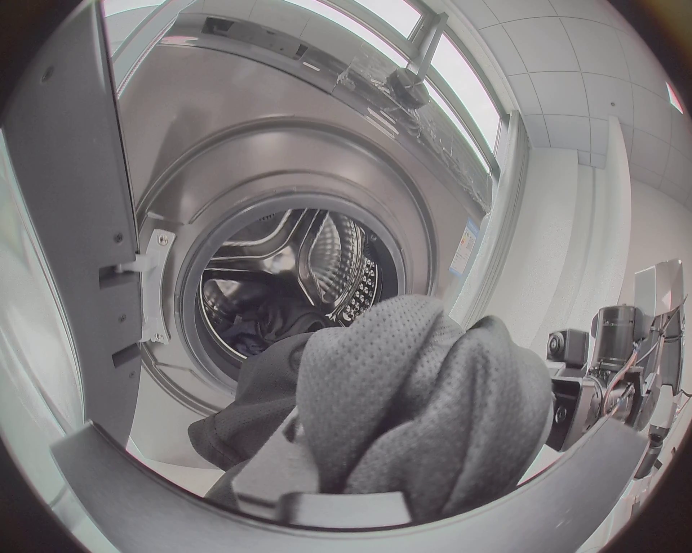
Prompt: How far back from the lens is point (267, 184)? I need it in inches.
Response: Roughly 6.4 inches.

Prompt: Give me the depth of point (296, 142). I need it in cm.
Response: Roughly 15.8 centimeters.

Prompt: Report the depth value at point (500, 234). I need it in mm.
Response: Roughly 1539 millimeters.

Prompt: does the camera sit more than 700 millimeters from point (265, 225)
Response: Nope.

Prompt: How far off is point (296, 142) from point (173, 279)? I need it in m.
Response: Roughly 0.185 meters.

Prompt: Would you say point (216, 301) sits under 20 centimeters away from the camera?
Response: Nope.

